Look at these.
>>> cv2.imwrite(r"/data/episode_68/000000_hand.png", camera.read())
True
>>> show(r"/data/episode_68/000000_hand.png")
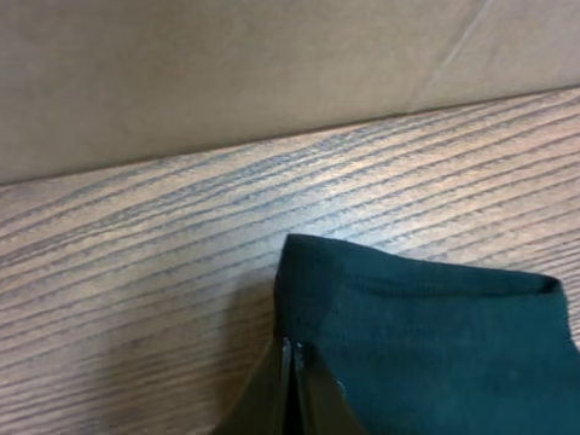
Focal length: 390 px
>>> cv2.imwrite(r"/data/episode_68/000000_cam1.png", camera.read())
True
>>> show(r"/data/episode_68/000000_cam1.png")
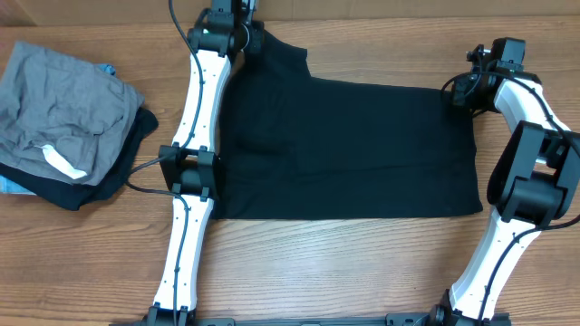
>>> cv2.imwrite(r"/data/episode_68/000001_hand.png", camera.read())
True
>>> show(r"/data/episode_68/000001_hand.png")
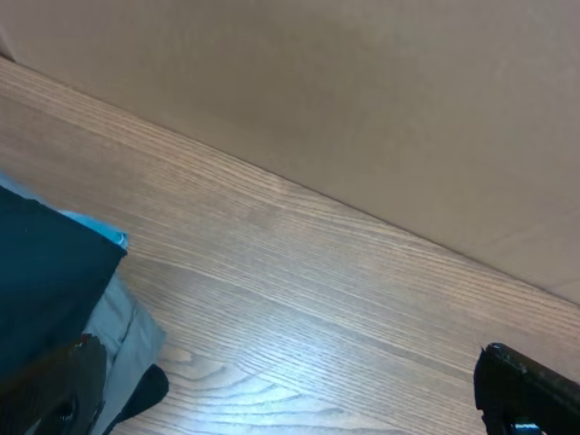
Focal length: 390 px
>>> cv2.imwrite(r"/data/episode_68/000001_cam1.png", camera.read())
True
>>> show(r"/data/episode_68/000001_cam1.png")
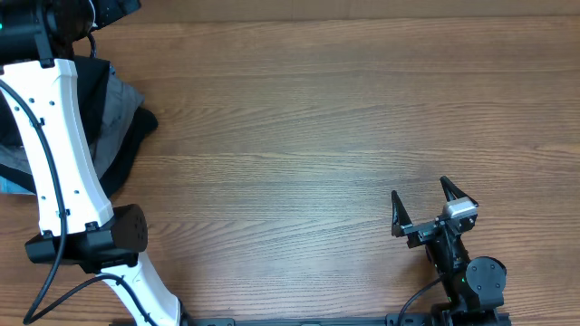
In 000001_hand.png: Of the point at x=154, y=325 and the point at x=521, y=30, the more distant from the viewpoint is the point at x=154, y=325.
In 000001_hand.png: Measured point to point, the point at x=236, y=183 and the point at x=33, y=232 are 26.6 cm apart.
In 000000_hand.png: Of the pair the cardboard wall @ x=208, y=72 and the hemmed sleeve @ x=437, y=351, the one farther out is the hemmed sleeve.
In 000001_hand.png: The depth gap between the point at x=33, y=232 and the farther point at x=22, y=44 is 16.8 cm.
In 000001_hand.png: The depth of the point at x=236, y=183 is 53.1 cm.
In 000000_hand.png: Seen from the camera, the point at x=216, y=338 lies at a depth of 16.5 cm.
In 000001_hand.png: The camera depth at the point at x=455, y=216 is 50.1 cm.
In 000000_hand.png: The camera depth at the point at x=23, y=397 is 15.2 cm.
